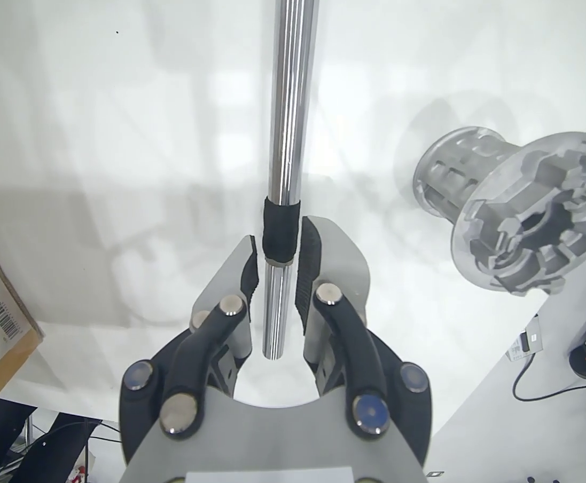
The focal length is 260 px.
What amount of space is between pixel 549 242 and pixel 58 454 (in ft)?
3.31

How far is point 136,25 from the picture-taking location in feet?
0.32

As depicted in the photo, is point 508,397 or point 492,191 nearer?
point 492,191

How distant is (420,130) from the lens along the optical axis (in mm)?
118

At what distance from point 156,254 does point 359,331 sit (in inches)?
5.51

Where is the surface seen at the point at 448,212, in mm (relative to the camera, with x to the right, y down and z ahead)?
(66, -11, 110)

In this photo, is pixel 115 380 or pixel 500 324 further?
pixel 115 380

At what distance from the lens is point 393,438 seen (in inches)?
2.29

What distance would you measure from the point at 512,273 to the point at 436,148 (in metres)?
0.06

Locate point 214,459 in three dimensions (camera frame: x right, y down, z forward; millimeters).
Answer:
(-16, 44, 53)

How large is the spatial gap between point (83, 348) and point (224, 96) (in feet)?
0.82

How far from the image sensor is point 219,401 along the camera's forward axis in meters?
0.06

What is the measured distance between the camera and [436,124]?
0.12 metres

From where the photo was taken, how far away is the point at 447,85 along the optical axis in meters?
0.11

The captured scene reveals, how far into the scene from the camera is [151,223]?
0.15 meters

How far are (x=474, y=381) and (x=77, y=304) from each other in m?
0.33

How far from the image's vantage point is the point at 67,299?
0.635 ft

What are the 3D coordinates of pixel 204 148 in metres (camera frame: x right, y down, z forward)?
(-0.045, -0.046, 0.127)

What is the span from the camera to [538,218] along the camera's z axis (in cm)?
8.6

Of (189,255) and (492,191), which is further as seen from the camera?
(189,255)

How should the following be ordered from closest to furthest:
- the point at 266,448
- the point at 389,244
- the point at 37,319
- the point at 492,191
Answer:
1. the point at 266,448
2. the point at 492,191
3. the point at 389,244
4. the point at 37,319

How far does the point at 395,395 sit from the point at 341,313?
0.02 m

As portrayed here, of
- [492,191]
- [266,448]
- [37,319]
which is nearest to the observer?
[266,448]
